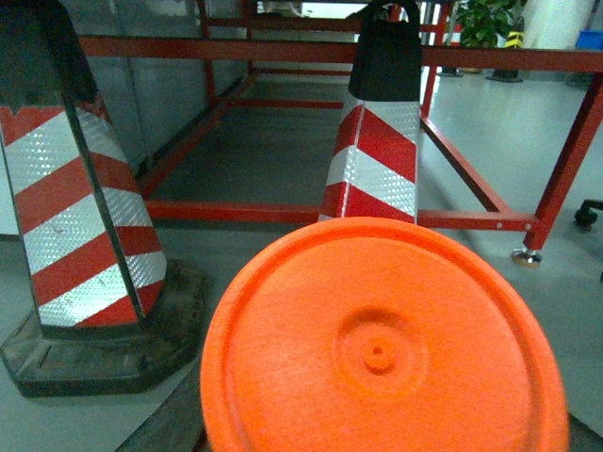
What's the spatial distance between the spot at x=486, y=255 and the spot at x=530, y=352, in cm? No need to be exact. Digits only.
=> 120
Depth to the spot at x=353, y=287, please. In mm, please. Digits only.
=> 66
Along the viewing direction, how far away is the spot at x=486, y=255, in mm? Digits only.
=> 1150
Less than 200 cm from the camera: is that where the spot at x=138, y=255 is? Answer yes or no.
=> Yes
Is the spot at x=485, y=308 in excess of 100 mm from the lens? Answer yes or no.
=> No
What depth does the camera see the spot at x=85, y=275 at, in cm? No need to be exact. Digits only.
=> 66
